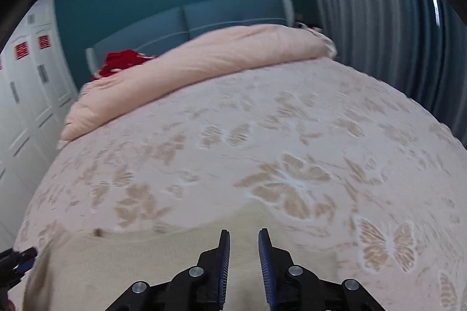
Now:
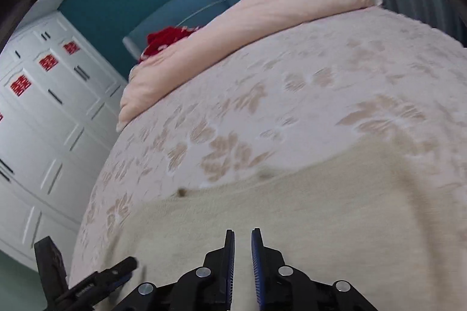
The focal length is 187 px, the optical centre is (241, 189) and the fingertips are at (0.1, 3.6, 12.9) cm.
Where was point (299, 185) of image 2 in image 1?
[185, 243]
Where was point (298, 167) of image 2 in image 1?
[187, 226]
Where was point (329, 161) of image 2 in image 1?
[213, 224]
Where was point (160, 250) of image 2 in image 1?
[78, 281]
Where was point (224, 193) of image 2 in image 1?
[129, 239]
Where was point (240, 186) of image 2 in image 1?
[142, 236]
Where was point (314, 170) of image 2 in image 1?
[199, 231]
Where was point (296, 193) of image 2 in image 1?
[182, 249]
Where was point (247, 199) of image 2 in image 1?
[144, 249]
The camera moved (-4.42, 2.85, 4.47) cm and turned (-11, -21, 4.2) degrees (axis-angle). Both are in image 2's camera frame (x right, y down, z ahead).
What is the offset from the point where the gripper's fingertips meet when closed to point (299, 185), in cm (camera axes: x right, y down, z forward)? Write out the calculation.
Match in image 1: (185, 243)
Lens distortion: too large to triangulate
Estimated depth ~ 20.0 cm
Right of the camera ~ 6.5 cm
Down from the camera ~ -0.5 cm
Offset = (right, down, depth) - fingertips = (6.5, -0.5, 20.0) - (0.1, 3.6, 12.9) = (6.4, -4.1, 7.1) cm
Between the fingers? no
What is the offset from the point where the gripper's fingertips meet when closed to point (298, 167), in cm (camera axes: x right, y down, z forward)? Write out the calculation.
Match in image 1: (187, 226)
Lens distortion: too large to triangulate
Estimated depth ~ 22.5 cm
Right of the camera ~ 7.1 cm
Down from the camera ~ -2.8 cm
Offset = (right, down, depth) - fingertips = (7.1, -2.8, 22.5) - (0.1, 3.6, 12.9) = (7.0, -6.4, 9.6) cm
Between the fingers? no
